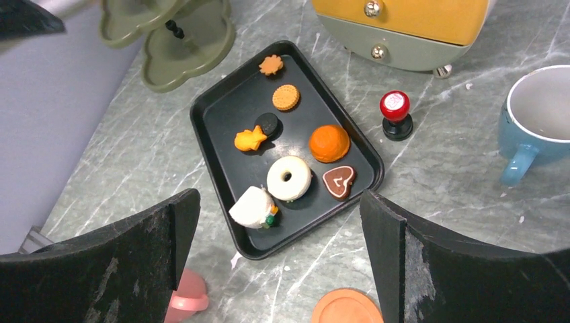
In the image, the sideways direction toward the black tray at <226, 109> for the gripper is left.
Toward the black tray at <226, 109>, the orange cookie at <286, 95> needs a camera-frame move of 115 mm to the left, 13 mm down and 57 mm forward.
